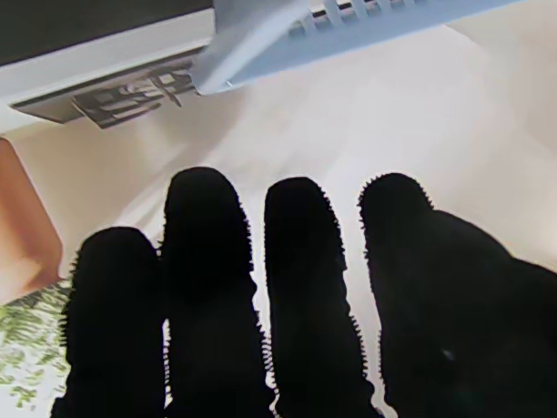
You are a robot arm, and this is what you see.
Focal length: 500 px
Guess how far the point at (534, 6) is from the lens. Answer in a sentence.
The photo places the point at (534, 6) at a depth of 65.2 cm.
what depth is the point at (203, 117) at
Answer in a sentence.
In camera coordinates, the point at (203, 117) has a depth of 51.6 cm.
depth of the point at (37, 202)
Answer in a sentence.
In camera coordinates, the point at (37, 202) has a depth of 46.2 cm.
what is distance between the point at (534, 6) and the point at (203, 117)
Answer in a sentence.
The distance from the point at (534, 6) to the point at (203, 117) is 46.7 cm.
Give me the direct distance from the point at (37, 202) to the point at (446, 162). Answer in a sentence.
The estimated distance from the point at (446, 162) to the point at (37, 202) is 45.1 cm.
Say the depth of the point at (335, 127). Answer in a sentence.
From where the picture was taken, the point at (335, 127) is about 56.3 cm away.
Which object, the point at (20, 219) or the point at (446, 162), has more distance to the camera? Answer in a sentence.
Between the point at (20, 219) and the point at (446, 162), the more distant from the lens is the point at (446, 162).
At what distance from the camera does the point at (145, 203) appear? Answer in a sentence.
The z-distance from the camera to the point at (145, 203) is 49.5 cm.
